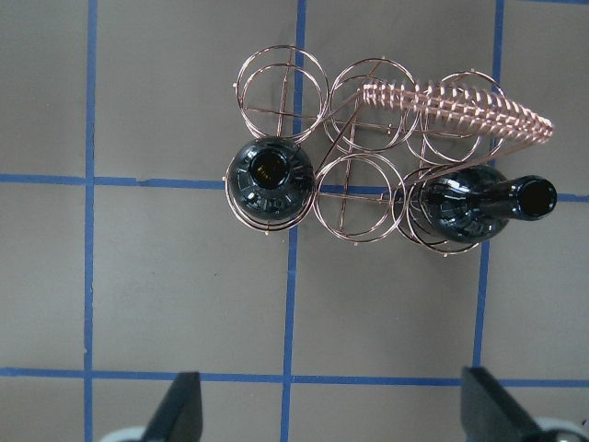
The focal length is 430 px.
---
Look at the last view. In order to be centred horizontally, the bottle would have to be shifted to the left.
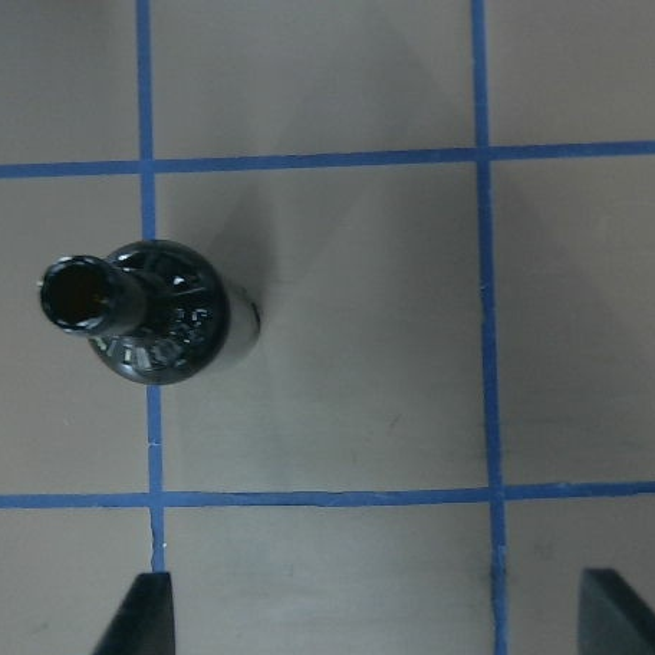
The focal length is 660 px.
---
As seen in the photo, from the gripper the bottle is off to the left.
